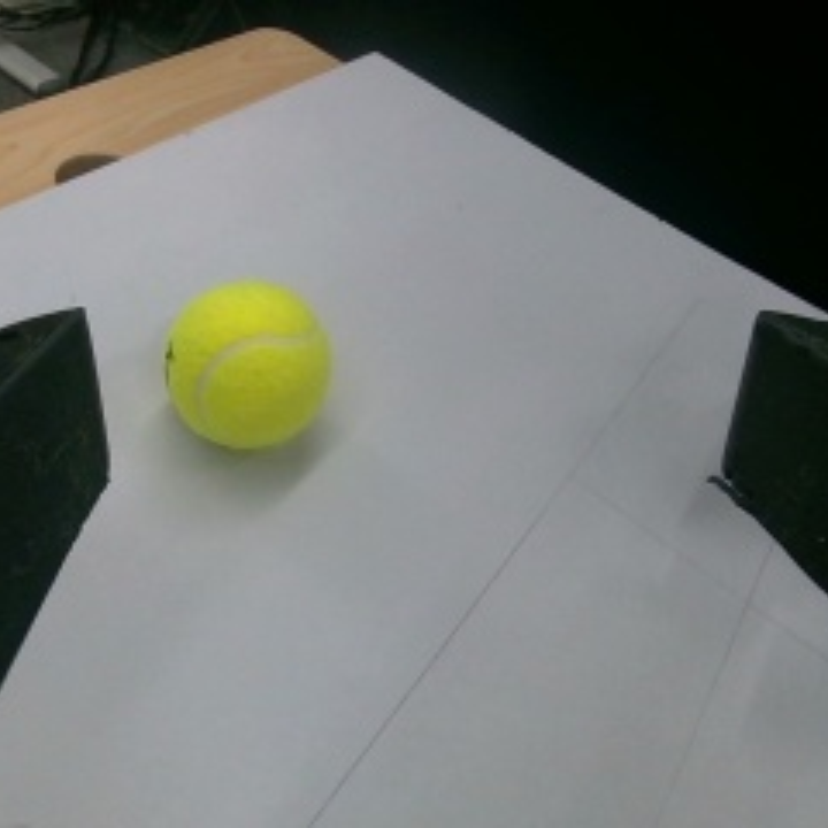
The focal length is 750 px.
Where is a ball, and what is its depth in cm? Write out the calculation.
Position in the image: (250, 363)
Edges: (248, 281), (248, 450)
Size in pixels = 450 - 281 = 169 px
Physical size ≈ 6.5 cm
Depth = focal length * physical size / size in pixels = 750 * 6.5 / 169 = 28.8 cm
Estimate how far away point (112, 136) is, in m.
0.47
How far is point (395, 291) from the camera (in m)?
0.41
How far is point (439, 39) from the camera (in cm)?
131.8
